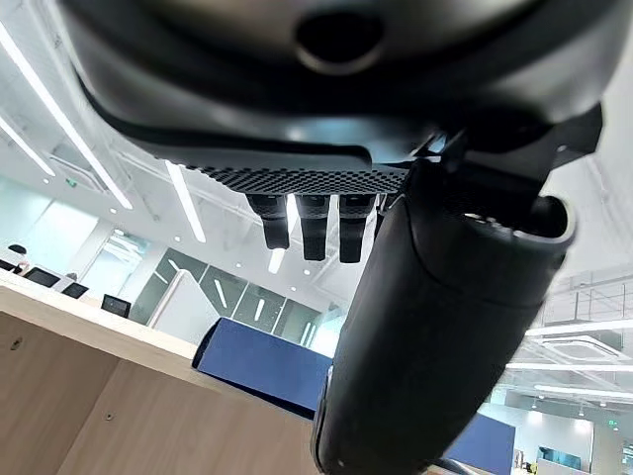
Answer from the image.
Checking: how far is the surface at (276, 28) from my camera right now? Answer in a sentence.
The distance between the lens and the surface at (276, 28) is 4.0 cm.
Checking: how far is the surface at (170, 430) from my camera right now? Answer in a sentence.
The distance between the lens and the surface at (170, 430) is 41.8 cm.
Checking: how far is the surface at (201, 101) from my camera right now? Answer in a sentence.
The distance between the lens and the surface at (201, 101) is 4.8 cm.
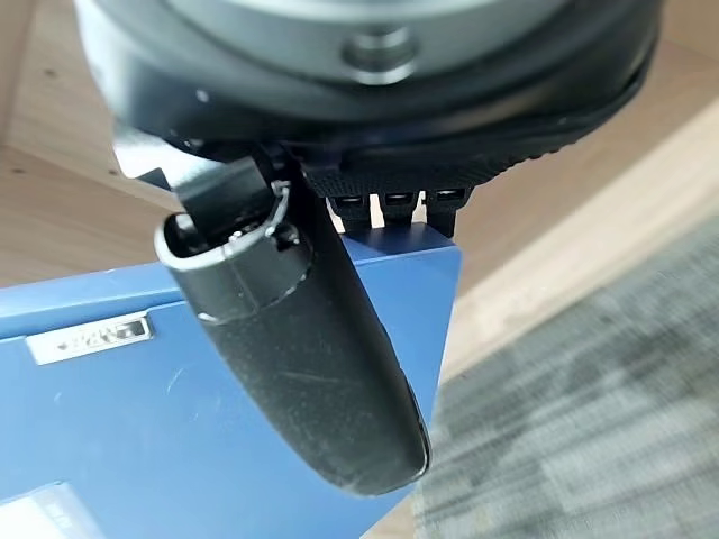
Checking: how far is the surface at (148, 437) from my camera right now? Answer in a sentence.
The distance between the lens and the surface at (148, 437) is 13.8 cm.
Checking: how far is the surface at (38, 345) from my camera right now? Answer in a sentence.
The distance between the lens and the surface at (38, 345) is 10.4 cm.
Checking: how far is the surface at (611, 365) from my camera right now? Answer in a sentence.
The distance between the lens and the surface at (611, 365) is 54.0 cm.
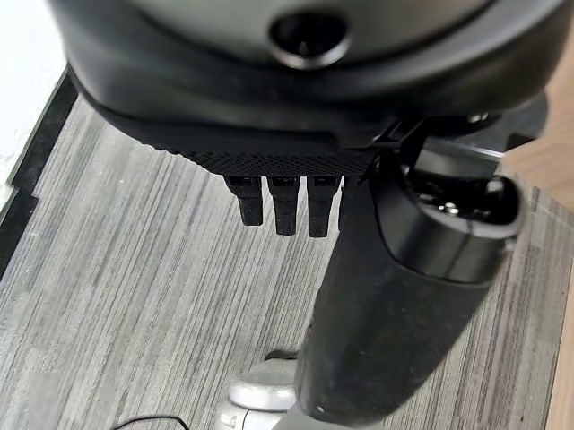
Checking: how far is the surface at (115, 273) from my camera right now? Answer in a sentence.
The distance between the lens and the surface at (115, 273) is 52.3 cm.
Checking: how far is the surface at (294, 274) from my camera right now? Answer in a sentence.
The distance between the lens and the surface at (294, 274) is 55.3 cm.
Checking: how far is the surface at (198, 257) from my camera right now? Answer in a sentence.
The distance between the lens and the surface at (198, 257) is 54.2 cm.
